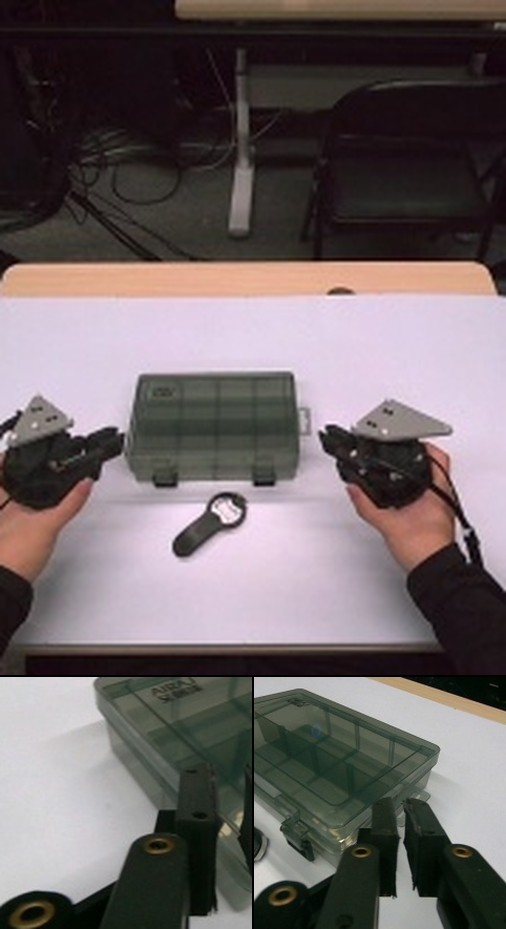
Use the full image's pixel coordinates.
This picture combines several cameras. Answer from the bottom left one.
[request] which one is more distant the narrow slit at (231, 782) or pixel (123, 910)
a) the narrow slit at (231, 782)
b) pixel (123, 910)
[reply] a
[request] How far does pixel (182, 846) lie from the point of view of this shot?
a) 71 millimeters
b) 118 millimeters
[reply] a
[request] How far is pixel (182, 846) away from the narrow slit at (231, 782)?
a) 278 millimeters
b) 138 millimeters
c) 68 millimeters
d) 560 millimeters
[reply] b
[request] Tell which is farther away: pixel (7, 766) or pixel (134, 861).
a) pixel (7, 766)
b) pixel (134, 861)
[reply] a
[request] From pixel (134, 861), how far is pixel (144, 870)?
[reply] 4 millimeters
[request] How far off is pixel (5, 865) from whoever took this picture?
a) 183 millimeters
b) 111 millimeters
[reply] a
[request] Camera-to-pixel (110, 771) range?
a) 215 millimeters
b) 107 millimeters
[reply] a
